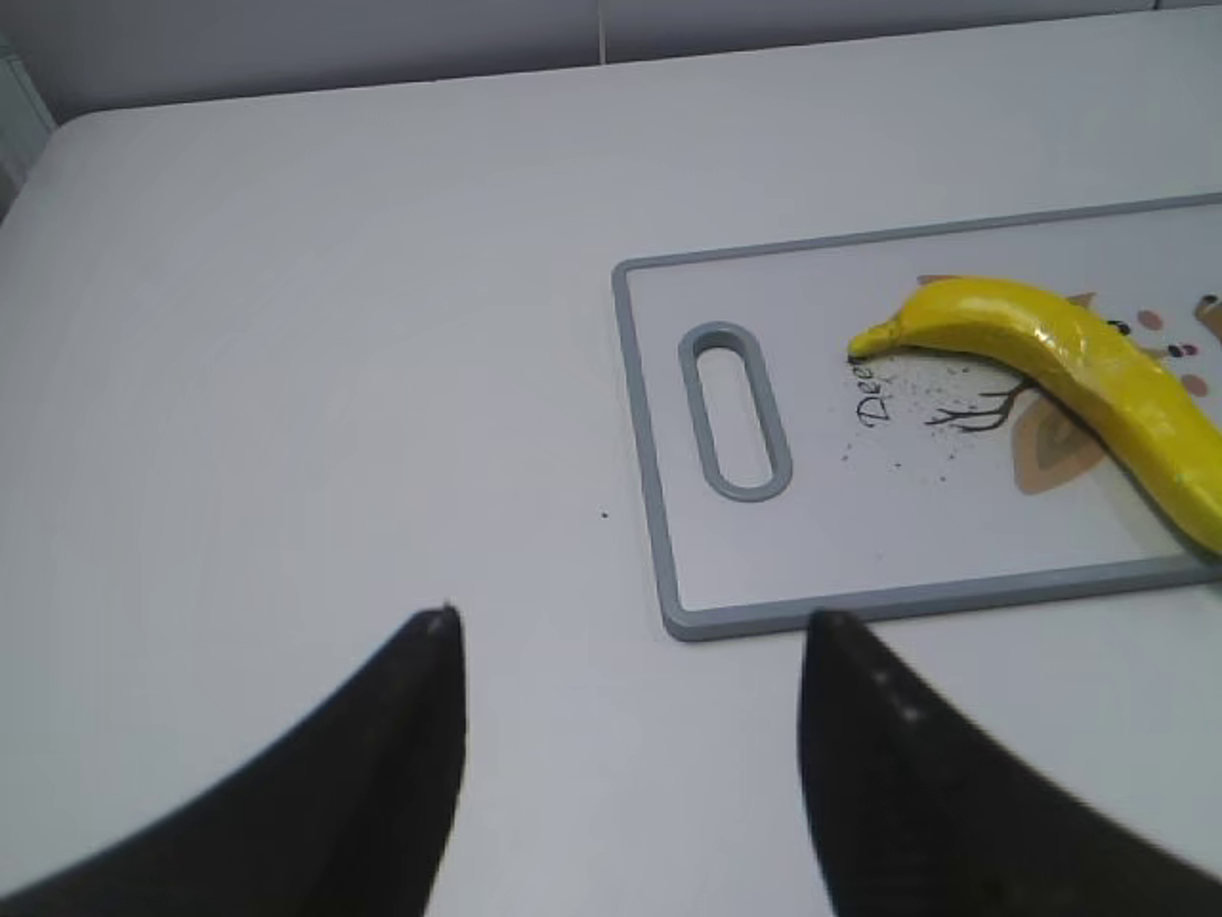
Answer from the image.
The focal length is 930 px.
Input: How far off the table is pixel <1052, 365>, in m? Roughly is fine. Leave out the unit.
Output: 0.02
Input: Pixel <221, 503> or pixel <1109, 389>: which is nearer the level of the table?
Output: pixel <221, 503>
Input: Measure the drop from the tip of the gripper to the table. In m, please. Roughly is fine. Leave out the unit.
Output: 0.23
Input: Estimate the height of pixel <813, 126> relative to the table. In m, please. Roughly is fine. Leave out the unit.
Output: 0.00
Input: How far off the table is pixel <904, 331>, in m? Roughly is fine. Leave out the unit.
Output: 0.02
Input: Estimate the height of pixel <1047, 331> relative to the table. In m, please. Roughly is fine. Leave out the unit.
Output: 0.03
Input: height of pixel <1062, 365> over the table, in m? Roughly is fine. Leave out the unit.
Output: 0.03
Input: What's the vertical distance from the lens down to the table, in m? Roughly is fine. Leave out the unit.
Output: 0.34
